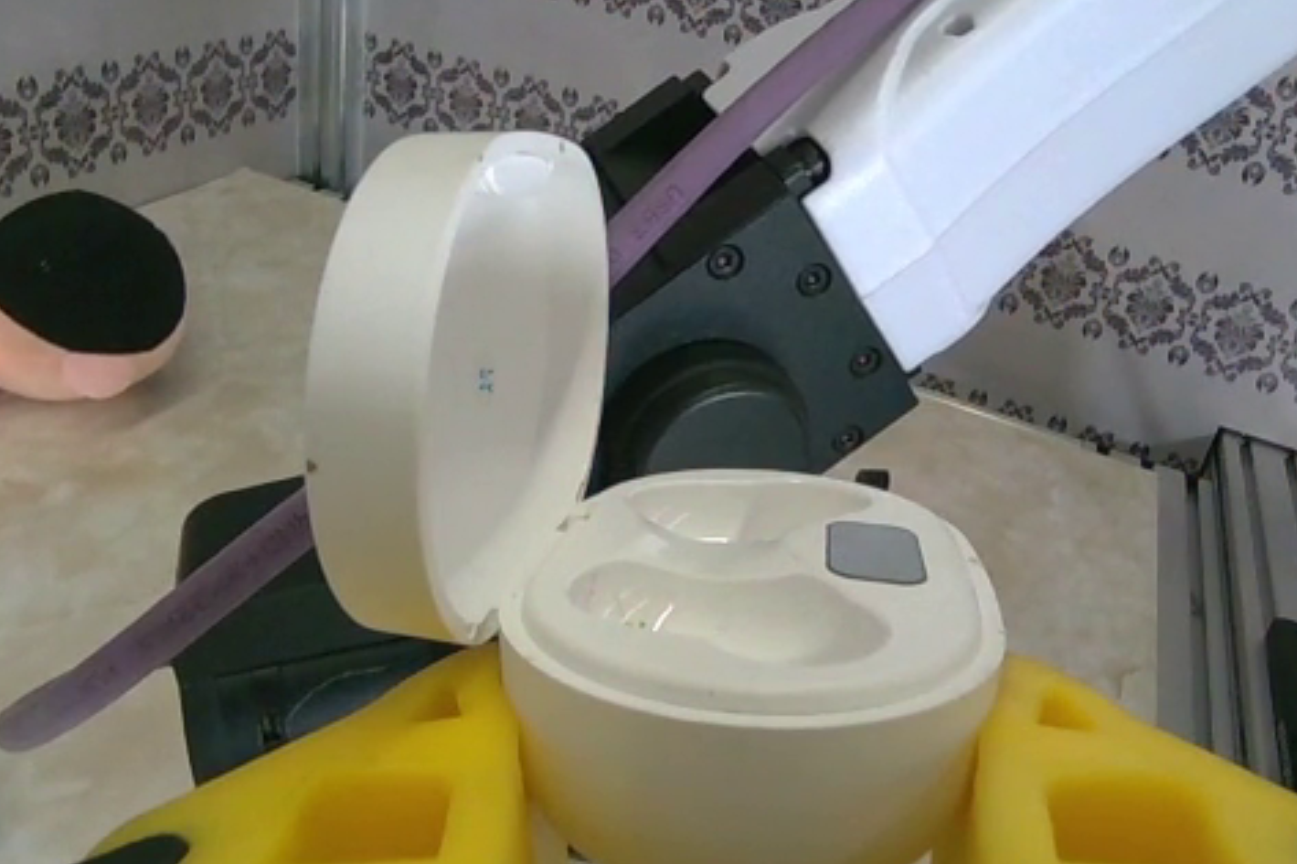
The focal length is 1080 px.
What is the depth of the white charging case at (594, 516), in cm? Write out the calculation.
Physical span: about 5.7 cm
Opposite edges: (333, 253), (924, 849)
Apparent span = sqrt((924 - 333)^2 + (849 - 253)^2) = 839 px
Distance = focal length * physical span / apparent span = 1080 * 5.7 / 839 = 7.3 cm
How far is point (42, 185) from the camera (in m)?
0.677
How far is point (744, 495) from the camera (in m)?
0.101
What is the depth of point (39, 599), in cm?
42.7
